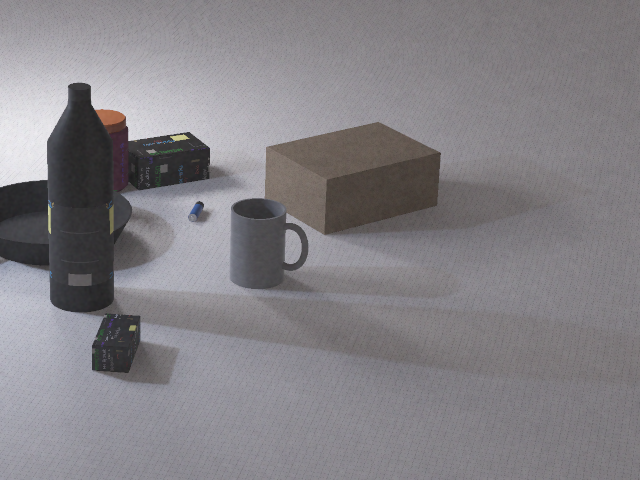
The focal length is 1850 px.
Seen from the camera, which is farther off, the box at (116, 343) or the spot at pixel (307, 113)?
The spot at pixel (307, 113)
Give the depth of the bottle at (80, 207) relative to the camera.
8.1 feet
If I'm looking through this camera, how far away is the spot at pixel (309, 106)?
10.9 feet
